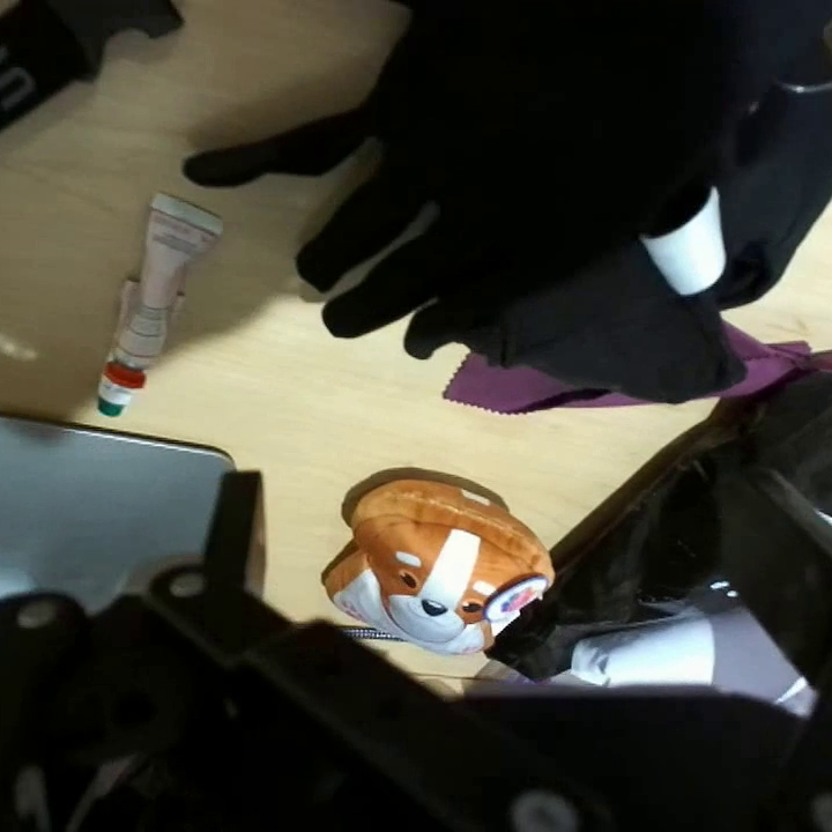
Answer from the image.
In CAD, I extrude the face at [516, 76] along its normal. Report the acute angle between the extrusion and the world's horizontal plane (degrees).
49 degrees
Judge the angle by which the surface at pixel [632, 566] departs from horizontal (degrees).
21 degrees
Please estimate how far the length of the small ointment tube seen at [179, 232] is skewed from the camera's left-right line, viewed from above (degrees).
55 degrees
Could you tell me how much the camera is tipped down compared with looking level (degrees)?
44 degrees
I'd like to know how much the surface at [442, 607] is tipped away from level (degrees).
14 degrees
